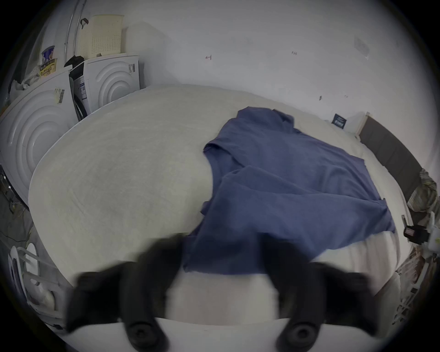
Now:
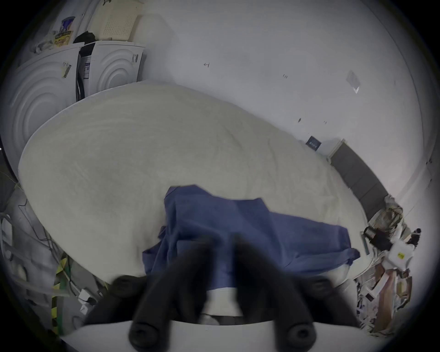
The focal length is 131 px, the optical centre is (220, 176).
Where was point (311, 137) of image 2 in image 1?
[336, 115]
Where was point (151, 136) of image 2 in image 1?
[158, 141]
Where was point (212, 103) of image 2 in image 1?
[225, 94]
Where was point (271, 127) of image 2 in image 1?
[294, 110]
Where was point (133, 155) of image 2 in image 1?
[136, 169]
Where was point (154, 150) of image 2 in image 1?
[163, 157]
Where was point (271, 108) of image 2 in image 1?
[288, 89]
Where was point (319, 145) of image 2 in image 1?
[344, 122]
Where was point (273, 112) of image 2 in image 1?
[292, 94]
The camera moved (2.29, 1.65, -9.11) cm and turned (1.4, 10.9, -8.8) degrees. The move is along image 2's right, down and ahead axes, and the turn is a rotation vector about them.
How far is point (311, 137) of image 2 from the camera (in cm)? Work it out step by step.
Match in image 1: (336, 115)
Lens distortion: too large to triangulate
Estimated depth: about 111.7 cm
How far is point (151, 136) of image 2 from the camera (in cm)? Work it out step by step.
Match in image 1: (158, 141)
Lens distortion: too large to triangulate
Estimated depth: about 32.0 cm
